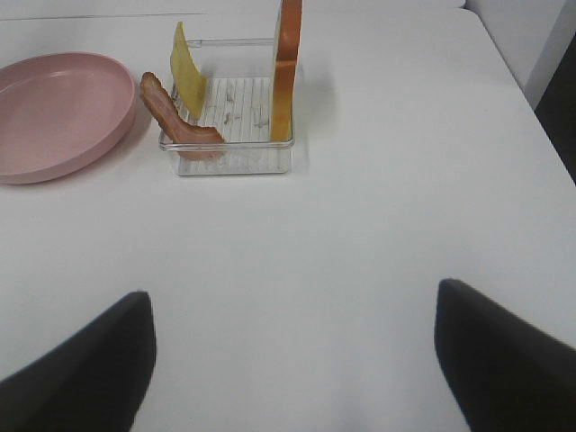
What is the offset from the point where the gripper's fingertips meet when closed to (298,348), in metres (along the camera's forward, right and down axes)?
(0.232, 0.008, 0.085)

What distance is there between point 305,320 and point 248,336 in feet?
0.15

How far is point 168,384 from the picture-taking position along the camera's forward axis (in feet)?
1.11

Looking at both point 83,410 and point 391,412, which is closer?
point 83,410

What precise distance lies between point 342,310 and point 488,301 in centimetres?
27.7

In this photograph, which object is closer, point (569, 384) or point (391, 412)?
point (569, 384)

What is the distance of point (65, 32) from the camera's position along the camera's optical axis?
65.6cm

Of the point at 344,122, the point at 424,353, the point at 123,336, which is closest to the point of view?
the point at 123,336

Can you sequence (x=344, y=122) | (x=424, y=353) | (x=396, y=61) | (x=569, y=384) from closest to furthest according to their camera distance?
(x=569, y=384) < (x=424, y=353) < (x=344, y=122) < (x=396, y=61)

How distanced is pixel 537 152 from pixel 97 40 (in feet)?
1.92

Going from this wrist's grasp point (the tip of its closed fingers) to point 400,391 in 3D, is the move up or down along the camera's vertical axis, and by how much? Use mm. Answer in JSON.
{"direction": "down", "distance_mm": 109}

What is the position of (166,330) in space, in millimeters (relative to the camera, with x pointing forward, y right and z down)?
(365, -99, 106)

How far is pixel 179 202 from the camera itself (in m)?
0.45

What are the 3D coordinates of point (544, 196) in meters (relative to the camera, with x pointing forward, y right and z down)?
(0.447, 0.252, -0.003)

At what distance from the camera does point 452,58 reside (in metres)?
0.60

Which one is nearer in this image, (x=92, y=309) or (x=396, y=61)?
(x=92, y=309)

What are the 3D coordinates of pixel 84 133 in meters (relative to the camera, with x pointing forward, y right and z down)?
(0.511, -0.230, -0.074)

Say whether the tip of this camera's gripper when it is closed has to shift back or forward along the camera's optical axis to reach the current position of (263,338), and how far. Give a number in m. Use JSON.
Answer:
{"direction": "forward", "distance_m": 0.238}

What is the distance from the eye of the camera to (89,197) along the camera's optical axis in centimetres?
46.0

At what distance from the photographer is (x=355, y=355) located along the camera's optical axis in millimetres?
348

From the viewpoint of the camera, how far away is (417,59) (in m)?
0.60

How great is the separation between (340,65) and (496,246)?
0.31m

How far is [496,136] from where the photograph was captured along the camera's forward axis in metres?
0.50

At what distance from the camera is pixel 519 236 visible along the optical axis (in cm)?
41.7

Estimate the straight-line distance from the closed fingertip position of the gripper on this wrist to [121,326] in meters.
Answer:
0.04

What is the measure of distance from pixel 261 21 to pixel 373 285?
451 mm

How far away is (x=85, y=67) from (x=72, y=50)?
0.08m
